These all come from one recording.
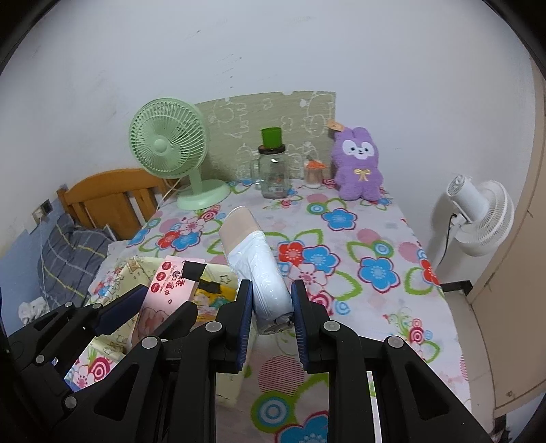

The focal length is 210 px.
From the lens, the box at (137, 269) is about 10.8in away.
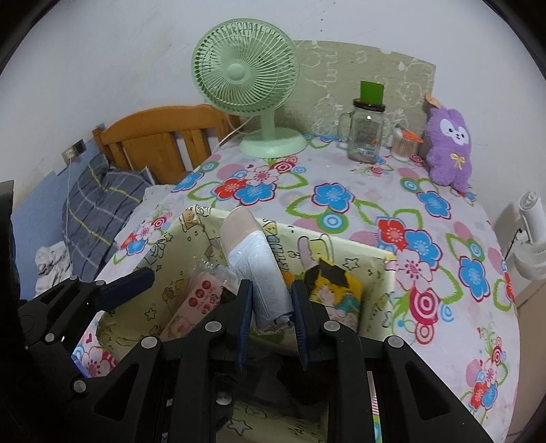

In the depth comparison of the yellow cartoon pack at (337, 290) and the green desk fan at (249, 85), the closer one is the yellow cartoon pack.
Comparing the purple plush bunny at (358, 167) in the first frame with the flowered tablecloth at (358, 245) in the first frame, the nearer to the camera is the flowered tablecloth.
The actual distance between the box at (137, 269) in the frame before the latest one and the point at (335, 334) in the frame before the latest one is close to 12.1in.
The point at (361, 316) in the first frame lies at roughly 10.8in from the camera.
